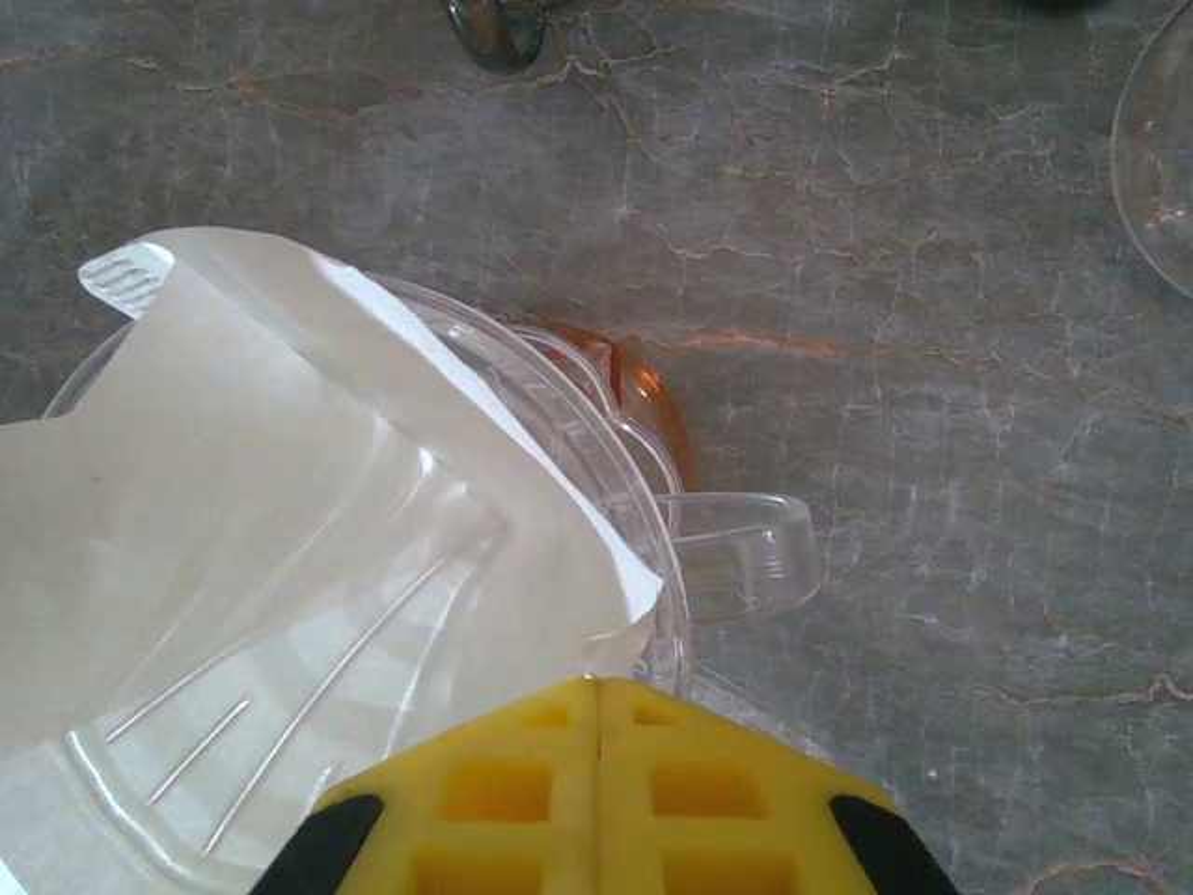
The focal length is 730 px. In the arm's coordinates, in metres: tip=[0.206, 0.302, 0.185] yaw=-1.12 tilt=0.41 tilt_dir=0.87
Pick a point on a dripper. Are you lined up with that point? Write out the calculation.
Dripper: pixel (742, 552)
Where the gripper would land: (688, 504)
Error right in the picture ~ 0.019 m
Error up in the picture ~ -0.018 m
Picture right, in the arm's axes = (cos(yaw), sin(yaw)) = (cos(-1.12), sin(-1.12)) = (0.436, -0.900)
Picture up, in the arm's axes = (-sin(yaw), cos(yaw)) = (0.900, 0.436)
Move = error right * picture right + error up * picture up = 0.019 * (0.436, -0.900) + (-0.018) * (0.900, 0.436) = (-0.008, -0.025) m
Target = tip + move = (0.206, 0.302) + (-0.008, -0.025) = (0.198, 0.277) m
Length of the move = sqrt((-0.008)**2 + (-0.025)**2) = 0.026 m
Lined up (within 0.02 m)? 0.026 >= 0.02, so no
